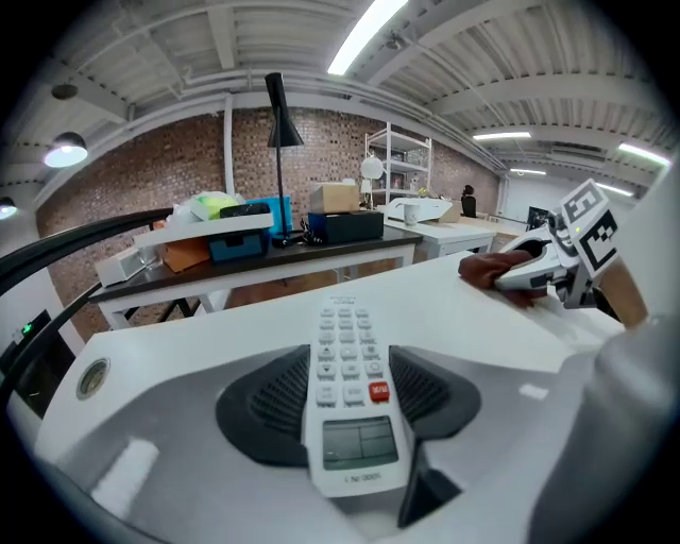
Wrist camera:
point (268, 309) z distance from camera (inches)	7
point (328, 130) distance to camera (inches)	80
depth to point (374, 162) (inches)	32
